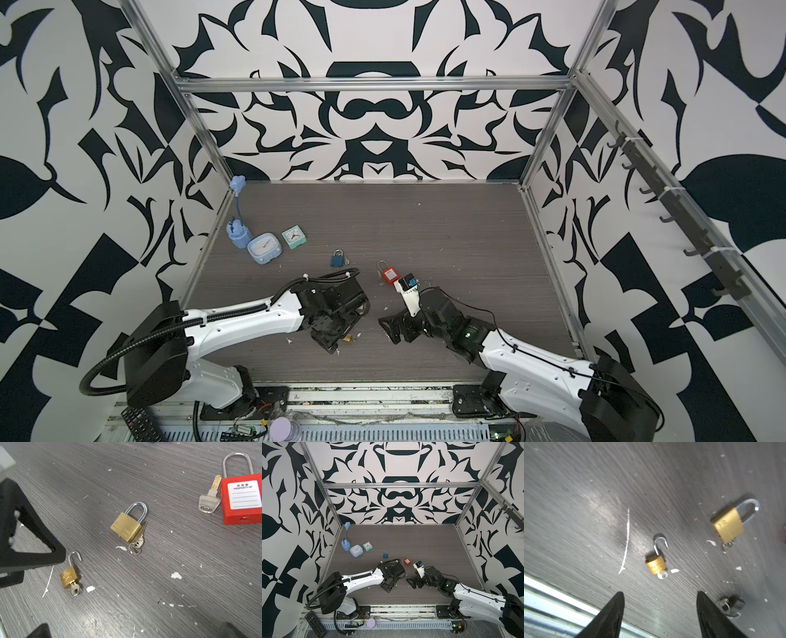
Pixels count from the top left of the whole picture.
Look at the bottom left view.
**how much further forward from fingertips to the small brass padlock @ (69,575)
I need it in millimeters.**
That'd be 114 mm.

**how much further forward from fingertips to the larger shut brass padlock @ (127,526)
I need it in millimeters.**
That'd be 140 mm.

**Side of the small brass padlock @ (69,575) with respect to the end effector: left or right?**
The answer is left.

